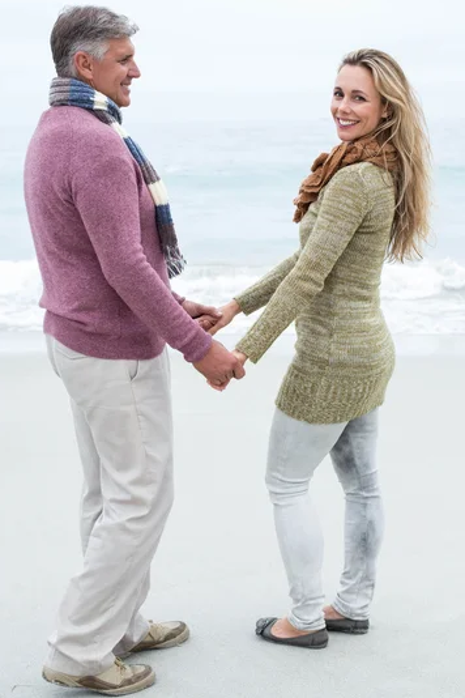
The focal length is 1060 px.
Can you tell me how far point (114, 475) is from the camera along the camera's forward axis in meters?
2.41

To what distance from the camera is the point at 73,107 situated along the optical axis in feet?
7.45

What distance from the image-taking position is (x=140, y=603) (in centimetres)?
260

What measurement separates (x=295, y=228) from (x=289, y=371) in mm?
10631

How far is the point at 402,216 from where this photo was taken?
8.24ft

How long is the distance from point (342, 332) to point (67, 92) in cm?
84

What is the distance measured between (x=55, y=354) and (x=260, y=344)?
48 cm

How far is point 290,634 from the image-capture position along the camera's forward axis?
8.85 feet

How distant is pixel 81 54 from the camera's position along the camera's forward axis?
2.28 meters

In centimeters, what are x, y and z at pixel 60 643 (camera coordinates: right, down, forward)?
(-39, 67, 242)

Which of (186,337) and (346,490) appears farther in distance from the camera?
(346,490)

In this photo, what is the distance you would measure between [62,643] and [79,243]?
2.98 feet

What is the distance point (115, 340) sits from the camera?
235 cm

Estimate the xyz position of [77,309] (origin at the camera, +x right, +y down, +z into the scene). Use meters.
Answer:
(-0.34, -0.09, 2.32)

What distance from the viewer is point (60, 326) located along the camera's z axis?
237 cm

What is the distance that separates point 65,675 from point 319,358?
3.07ft

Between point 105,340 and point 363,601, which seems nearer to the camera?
point 105,340

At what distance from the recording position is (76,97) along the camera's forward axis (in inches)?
89.1

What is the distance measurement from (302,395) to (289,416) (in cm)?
7

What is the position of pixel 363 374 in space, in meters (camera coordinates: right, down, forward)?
(0.32, 0.06, 2.56)
